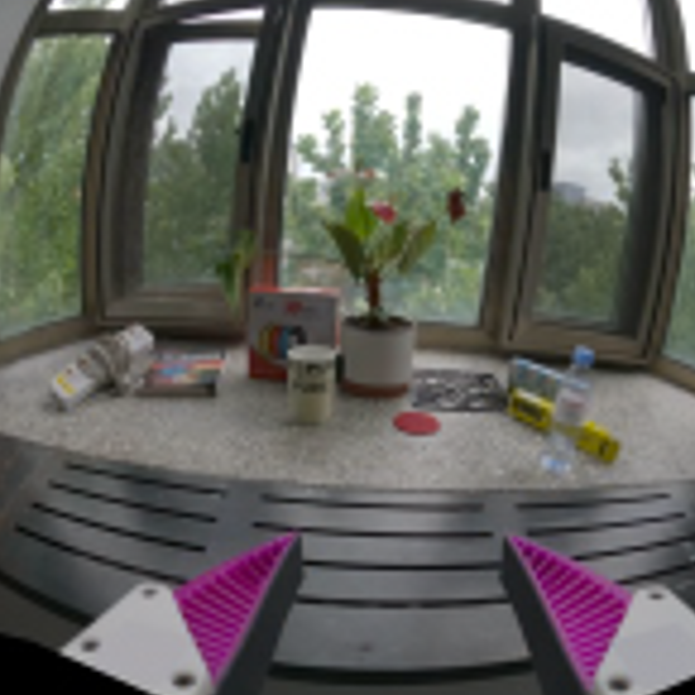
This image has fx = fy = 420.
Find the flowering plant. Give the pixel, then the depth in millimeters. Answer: 376,328, 932 millimetres
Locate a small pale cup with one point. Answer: 313,385
